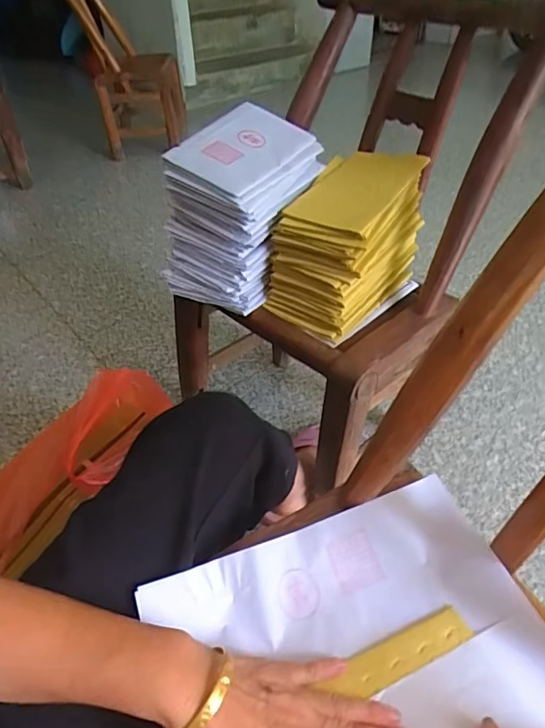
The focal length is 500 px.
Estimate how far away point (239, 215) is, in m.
0.665
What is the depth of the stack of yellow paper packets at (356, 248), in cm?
72.5
